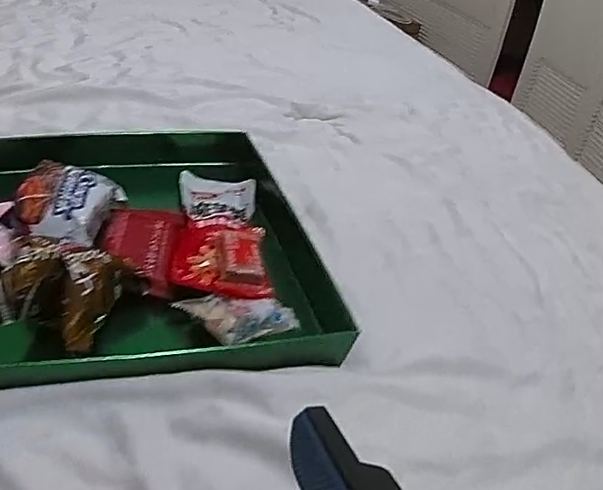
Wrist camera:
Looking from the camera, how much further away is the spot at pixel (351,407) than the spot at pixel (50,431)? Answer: 2.4 in
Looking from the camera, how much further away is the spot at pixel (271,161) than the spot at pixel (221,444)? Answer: 8.7 in
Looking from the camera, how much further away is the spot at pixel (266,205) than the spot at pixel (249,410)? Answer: 5.8 in
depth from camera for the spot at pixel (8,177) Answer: 14.4 in
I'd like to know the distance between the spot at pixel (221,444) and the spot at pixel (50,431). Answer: 3.3 in
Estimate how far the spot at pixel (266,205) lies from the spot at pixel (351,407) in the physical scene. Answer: 7.2 in
